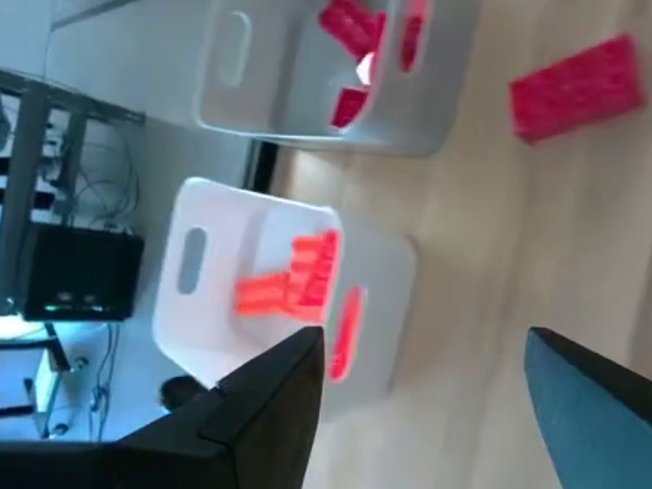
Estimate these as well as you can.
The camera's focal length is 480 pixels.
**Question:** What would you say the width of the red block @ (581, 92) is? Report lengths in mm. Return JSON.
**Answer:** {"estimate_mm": 34}

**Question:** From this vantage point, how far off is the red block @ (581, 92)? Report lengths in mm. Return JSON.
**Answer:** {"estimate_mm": 236}

